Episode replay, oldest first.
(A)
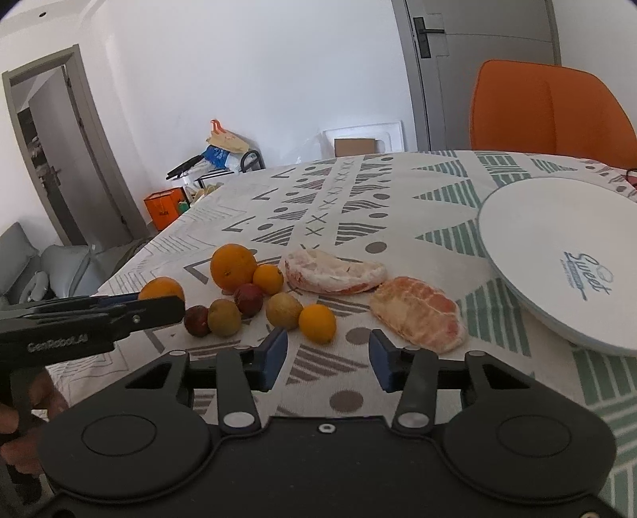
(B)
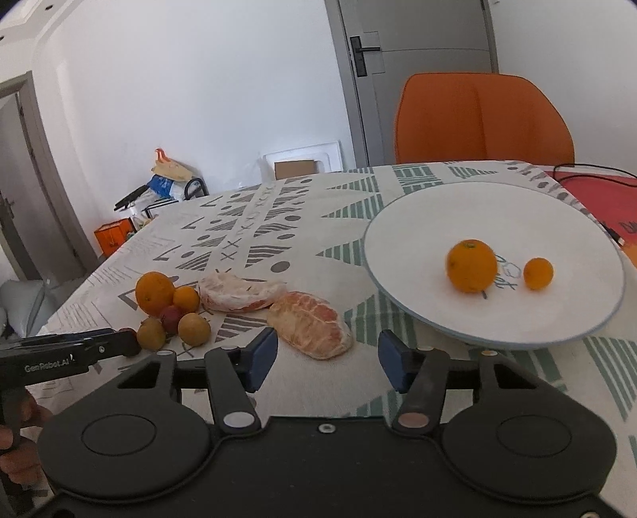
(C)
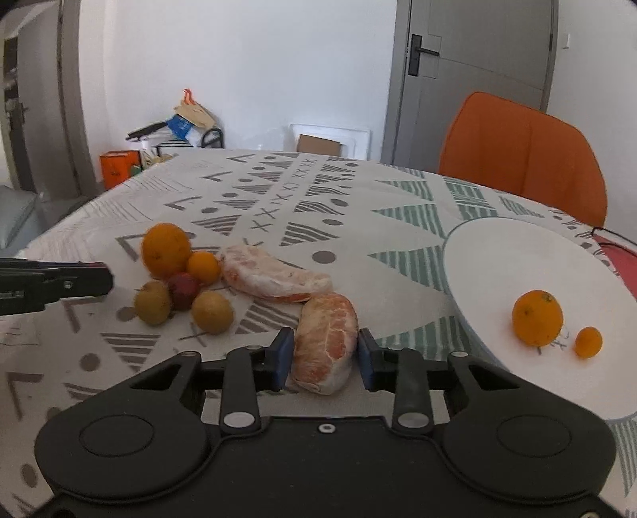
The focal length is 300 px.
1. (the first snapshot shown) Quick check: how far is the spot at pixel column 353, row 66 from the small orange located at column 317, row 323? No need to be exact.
5 ft
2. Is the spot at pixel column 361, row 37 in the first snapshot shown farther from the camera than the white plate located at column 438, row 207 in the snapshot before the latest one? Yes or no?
Yes
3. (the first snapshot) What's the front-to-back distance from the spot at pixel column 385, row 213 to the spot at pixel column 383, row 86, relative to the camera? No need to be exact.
4 ft
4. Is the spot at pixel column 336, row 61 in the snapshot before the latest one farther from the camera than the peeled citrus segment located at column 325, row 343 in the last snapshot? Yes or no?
Yes
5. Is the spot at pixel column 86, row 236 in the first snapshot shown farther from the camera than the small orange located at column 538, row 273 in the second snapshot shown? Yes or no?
Yes
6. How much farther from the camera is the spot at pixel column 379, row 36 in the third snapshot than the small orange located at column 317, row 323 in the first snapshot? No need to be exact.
3 ft
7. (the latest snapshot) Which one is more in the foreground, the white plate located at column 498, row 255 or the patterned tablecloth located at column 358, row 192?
The white plate
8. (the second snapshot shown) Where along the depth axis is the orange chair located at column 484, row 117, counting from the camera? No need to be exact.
2 ft
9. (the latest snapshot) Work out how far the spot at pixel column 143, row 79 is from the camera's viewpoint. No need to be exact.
5 ft
